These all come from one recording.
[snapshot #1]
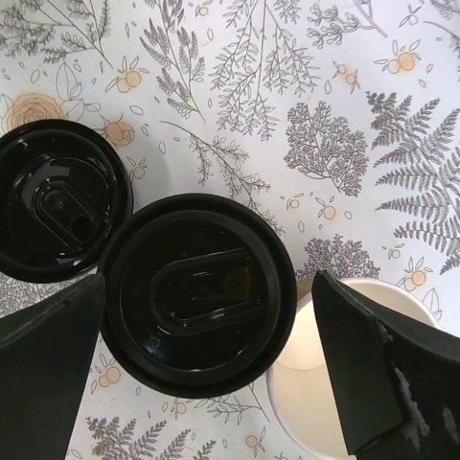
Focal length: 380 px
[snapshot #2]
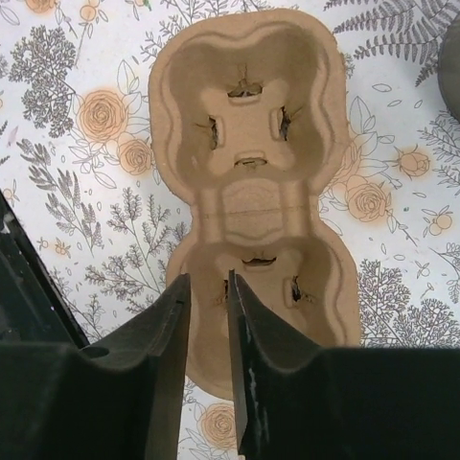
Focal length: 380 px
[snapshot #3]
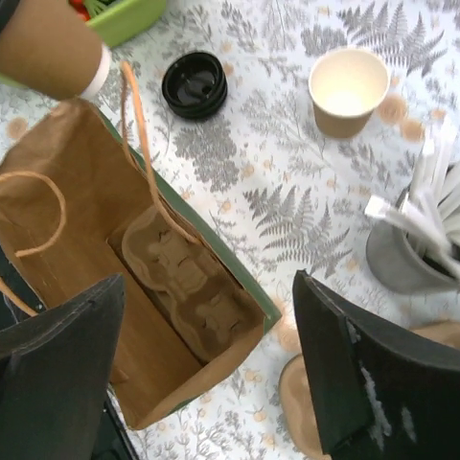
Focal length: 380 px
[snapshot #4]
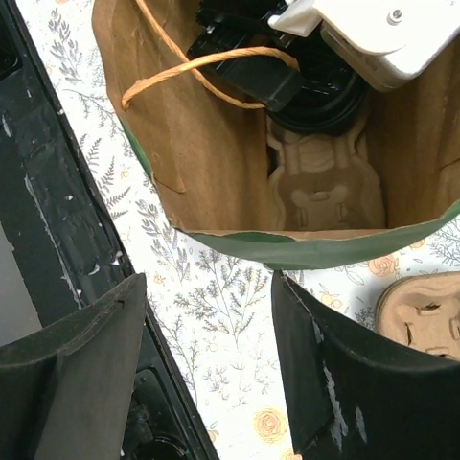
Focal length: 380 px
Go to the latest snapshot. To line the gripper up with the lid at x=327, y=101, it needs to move nine centimetres to the right.
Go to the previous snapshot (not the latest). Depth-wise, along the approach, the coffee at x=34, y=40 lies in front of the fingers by eighteen centimetres.
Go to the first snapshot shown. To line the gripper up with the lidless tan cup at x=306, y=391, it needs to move five centimetres to the right.
